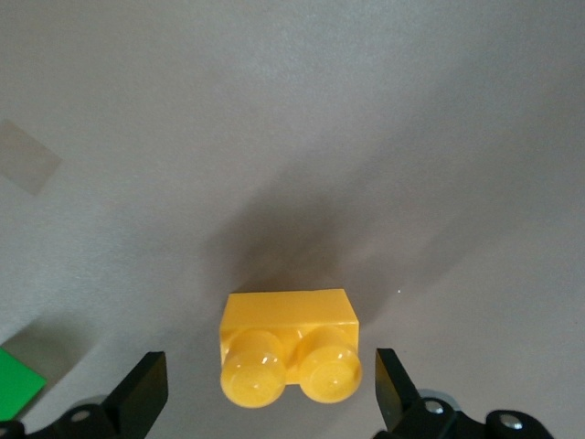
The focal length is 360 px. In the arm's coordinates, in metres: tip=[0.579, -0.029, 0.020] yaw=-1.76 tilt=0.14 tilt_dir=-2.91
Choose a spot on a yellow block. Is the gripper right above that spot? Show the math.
Yellow block: at (285, 337)
Spot straight below the gripper: (273, 357)
Error right in the picture ≈ 0.006 m
Error up in the picture ≈ 0.012 m
Picture right, in the arm's axes = (cos(yaw), sin(yaw)) = (cos(-1.76), sin(-1.76)) = (-0.188, -0.982)
Picture up, in the arm's axes = (-sin(yaw), cos(yaw)) = (0.982, -0.188)
Move = error right × picture right + error up × picture up = 0.006 × (-0.188, -0.982) + 0.012 × (0.982, -0.188) = (0.011, -0.008) m
New position = tip + move = (0.579, -0.029) + (0.011, -0.008) = (0.590, -0.037) m
Length of the move = √(0.011² + (-0.008)²) = 0.014 m
Lined up (within 0.02 m)? 0.014 < 0.02, so yes
